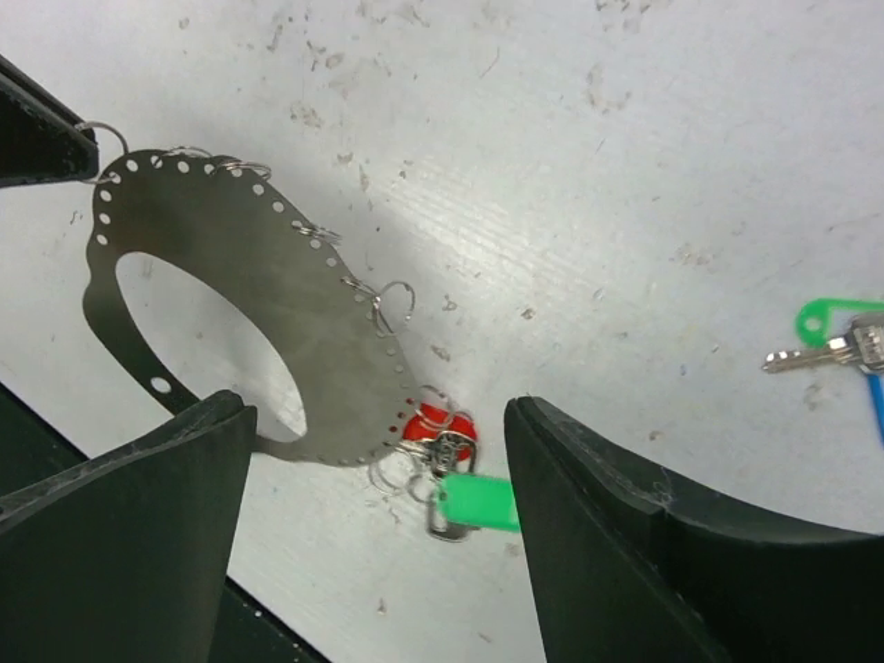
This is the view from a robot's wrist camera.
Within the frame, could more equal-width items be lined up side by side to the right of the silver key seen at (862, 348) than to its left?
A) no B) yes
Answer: A
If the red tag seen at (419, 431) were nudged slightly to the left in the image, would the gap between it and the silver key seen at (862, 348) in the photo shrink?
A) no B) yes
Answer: A
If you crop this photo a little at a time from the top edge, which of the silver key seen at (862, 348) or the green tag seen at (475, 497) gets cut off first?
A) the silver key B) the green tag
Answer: A
